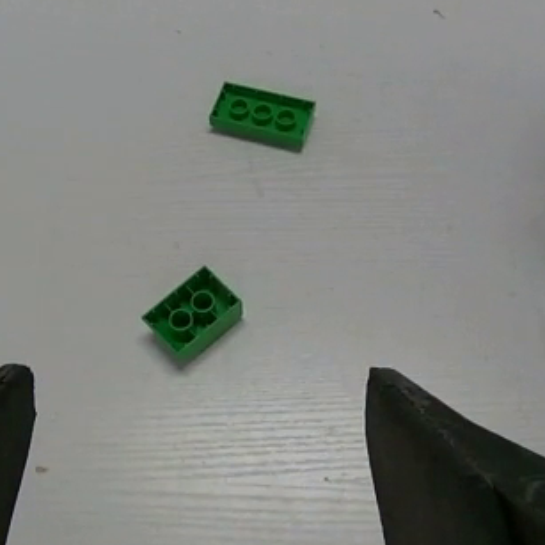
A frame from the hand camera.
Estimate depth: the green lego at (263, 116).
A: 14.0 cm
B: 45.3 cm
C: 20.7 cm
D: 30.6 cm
B
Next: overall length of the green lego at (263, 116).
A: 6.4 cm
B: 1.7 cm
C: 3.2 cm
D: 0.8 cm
A
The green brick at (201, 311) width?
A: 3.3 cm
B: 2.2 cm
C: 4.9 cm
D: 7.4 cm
C
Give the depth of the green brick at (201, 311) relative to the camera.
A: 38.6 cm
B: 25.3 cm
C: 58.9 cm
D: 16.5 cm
A
